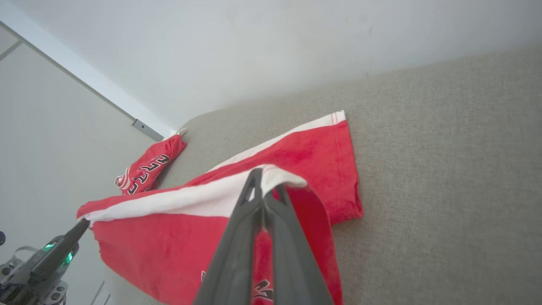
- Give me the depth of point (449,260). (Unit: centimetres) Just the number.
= 14.7
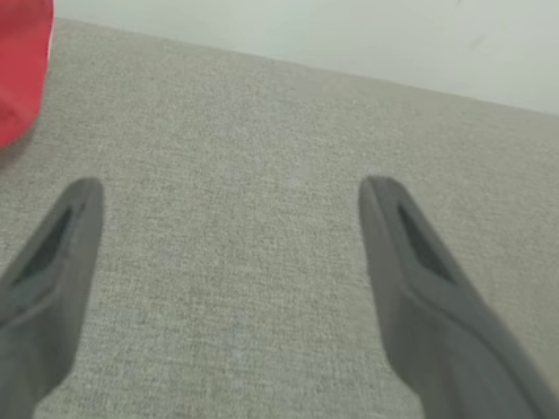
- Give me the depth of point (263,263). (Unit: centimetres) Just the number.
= 26.8
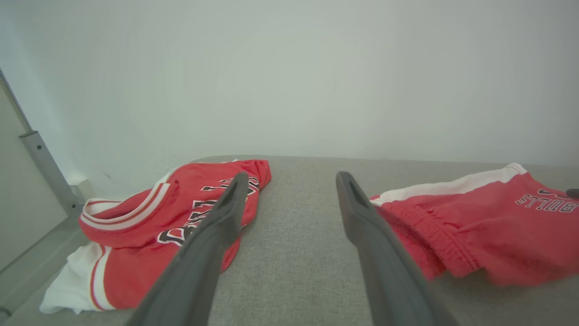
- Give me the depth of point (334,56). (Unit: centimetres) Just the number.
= 50.4
